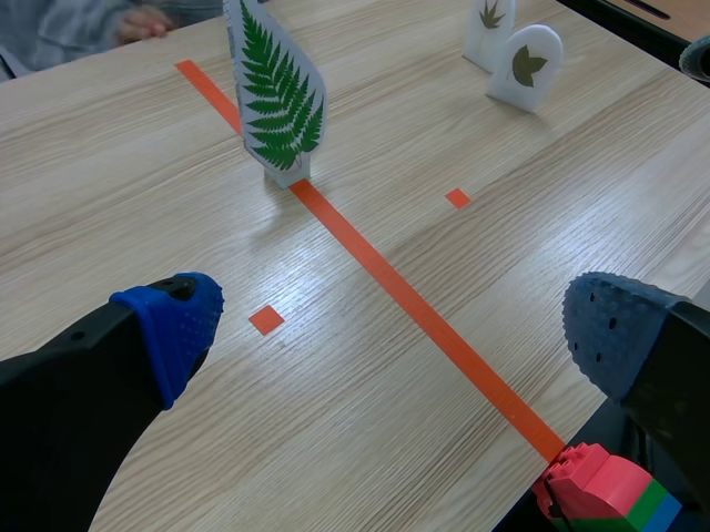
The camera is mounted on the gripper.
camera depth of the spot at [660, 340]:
8 cm
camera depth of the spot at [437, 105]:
50 cm
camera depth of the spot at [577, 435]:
31 cm
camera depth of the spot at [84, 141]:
42 cm
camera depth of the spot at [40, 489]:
6 cm
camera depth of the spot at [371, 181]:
42 cm
